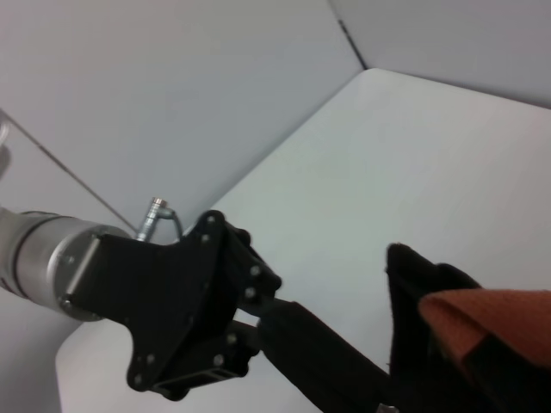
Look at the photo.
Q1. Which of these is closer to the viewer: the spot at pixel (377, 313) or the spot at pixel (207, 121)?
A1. The spot at pixel (377, 313) sits closer.

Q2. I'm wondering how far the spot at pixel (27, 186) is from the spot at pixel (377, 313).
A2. Best guess: 44.3 centimetres.

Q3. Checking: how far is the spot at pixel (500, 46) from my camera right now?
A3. I'd say 51.5 centimetres.

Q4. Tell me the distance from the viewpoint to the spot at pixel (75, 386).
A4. Depth: 63.3 centimetres.

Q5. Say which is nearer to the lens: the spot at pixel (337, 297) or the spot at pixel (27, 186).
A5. Going with the spot at pixel (337, 297).

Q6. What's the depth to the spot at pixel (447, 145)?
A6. Maybe 56.1 centimetres.

